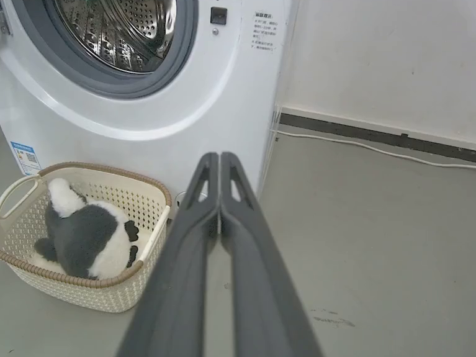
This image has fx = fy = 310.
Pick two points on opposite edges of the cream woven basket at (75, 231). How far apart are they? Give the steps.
Actual span ≈ 25.0 cm
Opposite edges: (52, 295), (99, 166)
Apparent span = √((99 − 52)² + (295 − 166)²) = 137 px
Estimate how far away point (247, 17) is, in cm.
38.6
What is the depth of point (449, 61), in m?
0.801
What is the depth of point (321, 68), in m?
0.919
